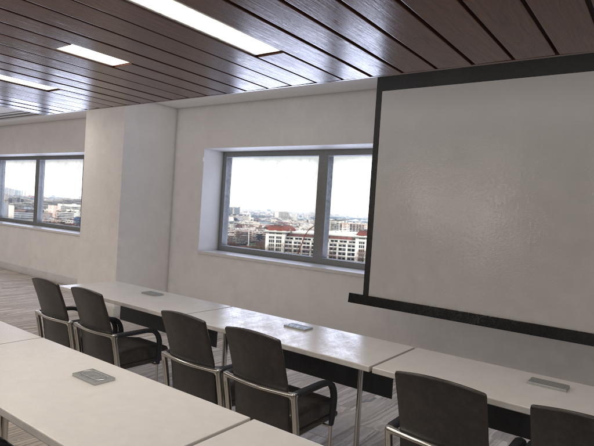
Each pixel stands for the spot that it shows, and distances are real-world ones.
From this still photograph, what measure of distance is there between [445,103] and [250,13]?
254 centimetres

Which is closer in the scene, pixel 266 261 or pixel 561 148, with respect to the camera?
pixel 561 148

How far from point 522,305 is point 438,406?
234 centimetres

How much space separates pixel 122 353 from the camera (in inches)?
142

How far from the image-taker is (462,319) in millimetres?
4318

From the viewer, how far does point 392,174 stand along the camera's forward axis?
4.74 metres

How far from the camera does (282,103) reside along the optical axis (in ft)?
20.8

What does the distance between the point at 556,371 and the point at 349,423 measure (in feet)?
6.49

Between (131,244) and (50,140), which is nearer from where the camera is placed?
(131,244)

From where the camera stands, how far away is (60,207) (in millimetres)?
10105

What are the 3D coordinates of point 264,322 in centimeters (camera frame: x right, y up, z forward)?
(-23, -68, 354)

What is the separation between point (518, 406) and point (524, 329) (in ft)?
6.51

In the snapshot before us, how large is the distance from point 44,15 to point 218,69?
1.14 meters

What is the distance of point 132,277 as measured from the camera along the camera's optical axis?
23.1 ft

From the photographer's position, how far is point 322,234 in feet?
21.0

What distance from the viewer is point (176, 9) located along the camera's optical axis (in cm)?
244

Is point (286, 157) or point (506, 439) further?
point (286, 157)

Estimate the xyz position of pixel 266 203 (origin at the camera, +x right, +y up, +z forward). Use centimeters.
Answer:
(-41, 27, 700)

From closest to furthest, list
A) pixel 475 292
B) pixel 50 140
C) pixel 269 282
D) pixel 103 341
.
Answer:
pixel 103 341 < pixel 475 292 < pixel 269 282 < pixel 50 140

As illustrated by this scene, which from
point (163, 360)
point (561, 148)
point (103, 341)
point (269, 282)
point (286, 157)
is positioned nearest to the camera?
point (163, 360)

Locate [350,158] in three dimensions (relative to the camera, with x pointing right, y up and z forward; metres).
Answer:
(0.64, 0.78, 6.23)

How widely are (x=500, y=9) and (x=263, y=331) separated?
2199 millimetres

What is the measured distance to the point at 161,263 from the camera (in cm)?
742
